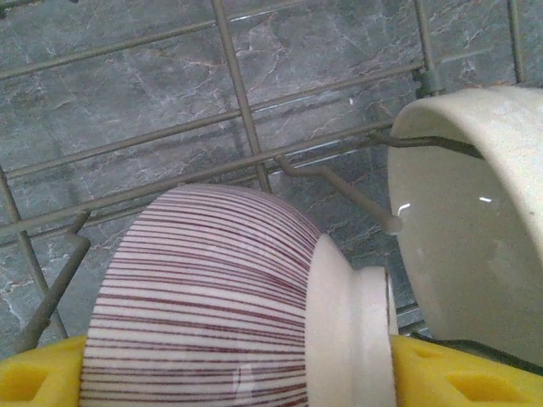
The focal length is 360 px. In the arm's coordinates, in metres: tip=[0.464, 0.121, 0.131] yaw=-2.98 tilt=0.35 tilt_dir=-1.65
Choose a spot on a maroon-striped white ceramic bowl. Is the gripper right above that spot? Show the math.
Maroon-striped white ceramic bowl: pixel (197, 292)
Going straight down, the gripper lands at: (256, 350)
Error right in the image ≈ -0.014 m
Error up in the image ≈ 0.021 m
Image right, in the arm's axes = (cos(yaw), sin(yaw)) = (cos(-2.98), sin(-2.98)) = (-0.987, -0.161)
Image up, in the arm's axes = (-sin(yaw), cos(yaw)) = (0.161, -0.987)
Move = error right × image right + error up × image up = -0.014 × (-0.987, -0.161) + 0.021 × (0.161, -0.987) = (0.017, -0.018) m
Goal = tip + move = (0.464, 0.121) + (0.017, -0.018) = (0.481, 0.103) m
Length of the move = √(0.017² + (-0.018)²) = 0.025 m
Lined up (within 0.02 m)? 0.025 ≥ 0.02, so no
